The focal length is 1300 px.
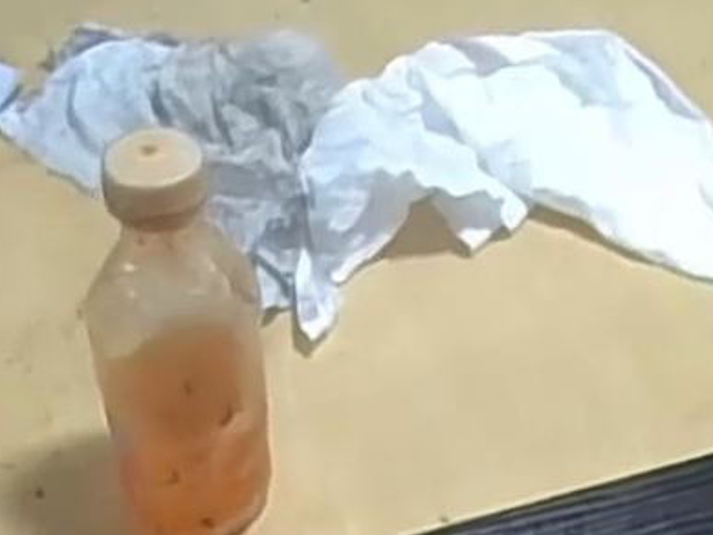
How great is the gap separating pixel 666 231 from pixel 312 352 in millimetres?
216

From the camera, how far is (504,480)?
633 millimetres

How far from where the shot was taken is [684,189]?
0.760m

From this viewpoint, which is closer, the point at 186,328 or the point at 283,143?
the point at 186,328

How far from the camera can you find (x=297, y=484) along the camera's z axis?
0.631 m

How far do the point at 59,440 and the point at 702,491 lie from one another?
0.314m

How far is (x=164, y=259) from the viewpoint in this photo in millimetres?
499

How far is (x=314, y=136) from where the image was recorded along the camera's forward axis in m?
0.752

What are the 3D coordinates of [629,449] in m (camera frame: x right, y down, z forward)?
(0.137, 0.092, 0.650)

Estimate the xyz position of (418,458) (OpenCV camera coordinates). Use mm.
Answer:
(31, 96, 646)

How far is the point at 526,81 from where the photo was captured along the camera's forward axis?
2.599 feet

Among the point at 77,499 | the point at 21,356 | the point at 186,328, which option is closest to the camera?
the point at 186,328

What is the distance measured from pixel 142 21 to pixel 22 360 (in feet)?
1.109

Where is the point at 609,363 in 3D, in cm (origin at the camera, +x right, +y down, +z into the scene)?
(13.5, 5.1, 69.1)

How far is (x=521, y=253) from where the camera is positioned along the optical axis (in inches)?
29.20

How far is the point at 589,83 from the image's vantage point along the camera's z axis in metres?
0.796

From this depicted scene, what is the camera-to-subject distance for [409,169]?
0.694m

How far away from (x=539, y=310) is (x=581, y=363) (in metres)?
0.043

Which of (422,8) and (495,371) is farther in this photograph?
(422,8)

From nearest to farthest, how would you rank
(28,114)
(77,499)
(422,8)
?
(77,499)
(28,114)
(422,8)

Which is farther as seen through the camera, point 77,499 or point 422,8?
point 422,8

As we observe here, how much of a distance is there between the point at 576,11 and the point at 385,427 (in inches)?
16.73

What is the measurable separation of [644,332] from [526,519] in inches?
8.11
